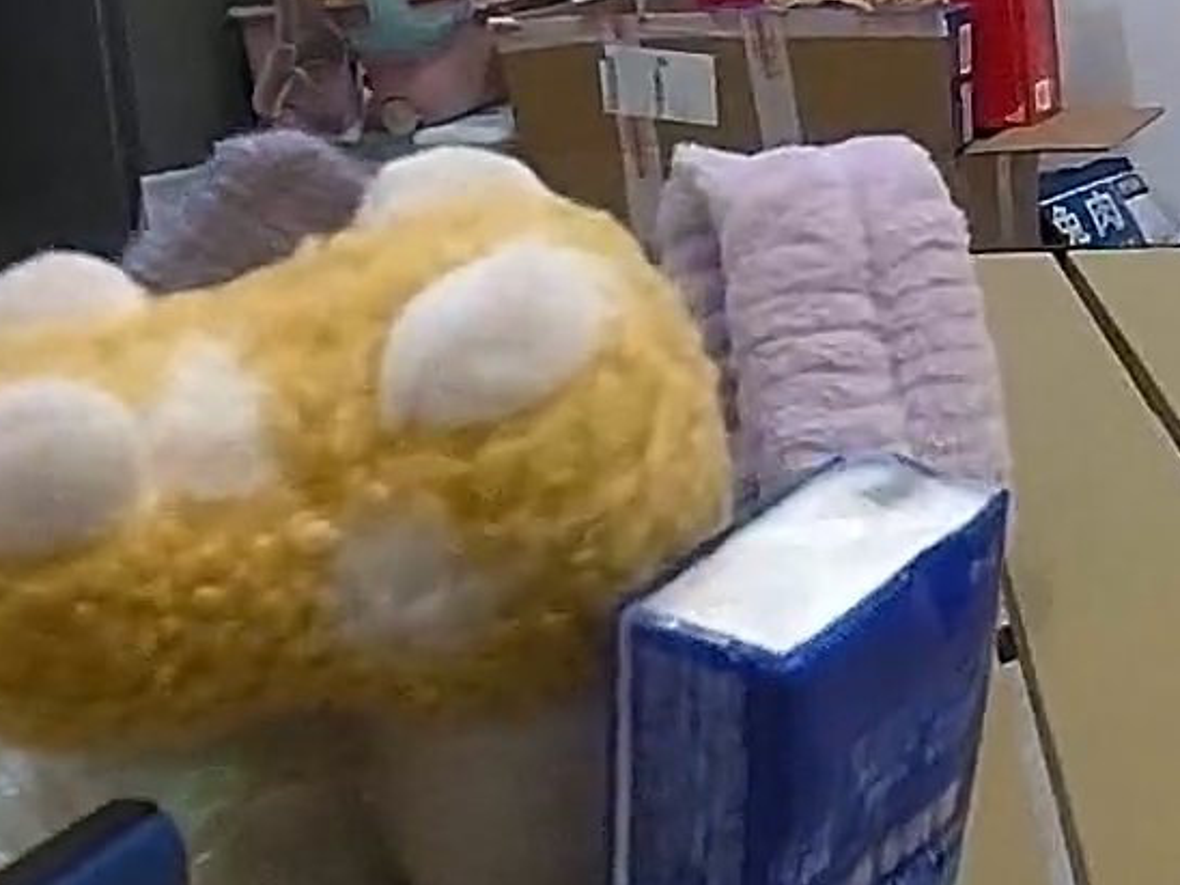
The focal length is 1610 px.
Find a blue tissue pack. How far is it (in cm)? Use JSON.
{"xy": [797, 690], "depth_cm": 16.3}
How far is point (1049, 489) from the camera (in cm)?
39.3
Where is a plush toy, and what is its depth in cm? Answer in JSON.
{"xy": [380, 476], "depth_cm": 16.7}
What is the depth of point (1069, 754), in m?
0.28
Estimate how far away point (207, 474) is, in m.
0.16
